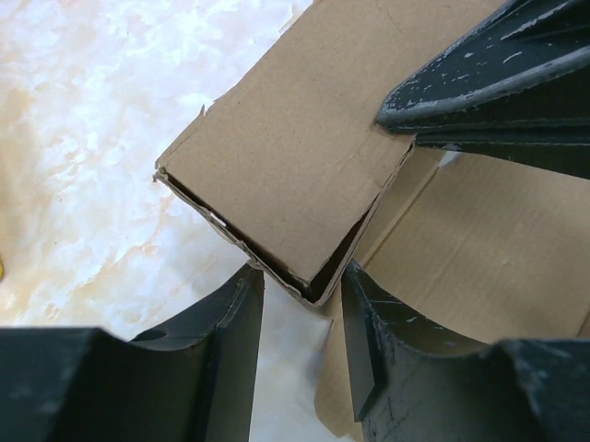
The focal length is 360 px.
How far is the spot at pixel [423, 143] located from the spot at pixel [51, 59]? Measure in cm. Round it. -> 29
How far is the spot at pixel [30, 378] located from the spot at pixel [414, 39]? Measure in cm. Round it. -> 13
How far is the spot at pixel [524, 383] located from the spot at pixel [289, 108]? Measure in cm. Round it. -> 10
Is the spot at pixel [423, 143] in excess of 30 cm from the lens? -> no
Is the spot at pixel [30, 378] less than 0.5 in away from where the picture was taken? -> no
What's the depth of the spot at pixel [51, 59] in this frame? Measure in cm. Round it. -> 27
